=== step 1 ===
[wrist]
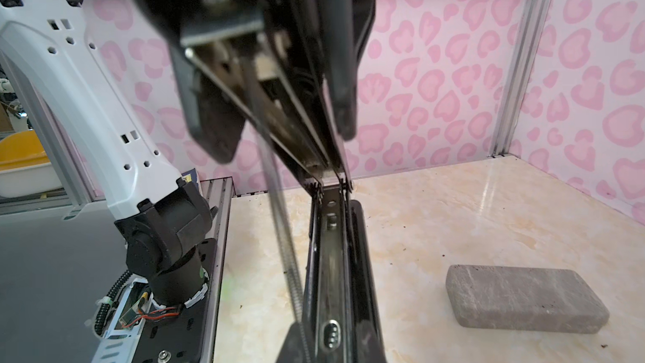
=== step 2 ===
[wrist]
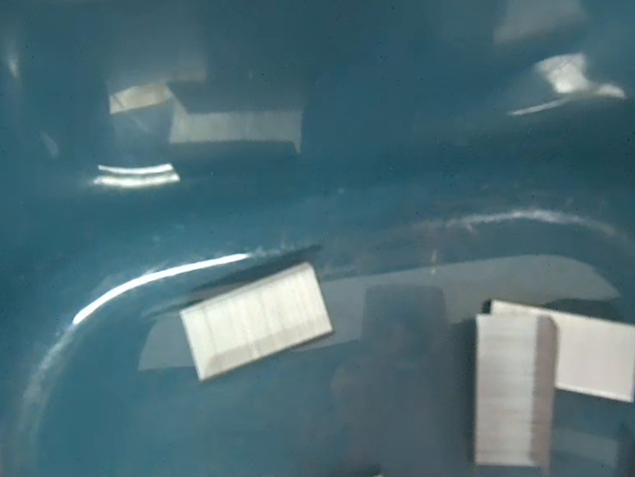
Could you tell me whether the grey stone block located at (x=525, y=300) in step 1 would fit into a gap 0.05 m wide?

No.

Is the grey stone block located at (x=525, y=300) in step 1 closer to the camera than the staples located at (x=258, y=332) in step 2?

No.

